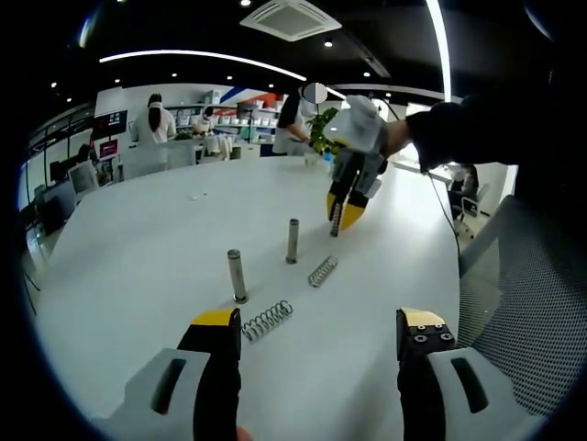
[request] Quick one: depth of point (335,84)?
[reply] 153.1 inches
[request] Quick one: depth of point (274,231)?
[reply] 13.0 inches
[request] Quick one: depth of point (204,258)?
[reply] 9.3 inches
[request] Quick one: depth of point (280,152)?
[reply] 60.3 inches
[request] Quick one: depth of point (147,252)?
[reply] 8.5 inches
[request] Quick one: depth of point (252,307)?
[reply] 7.0 inches
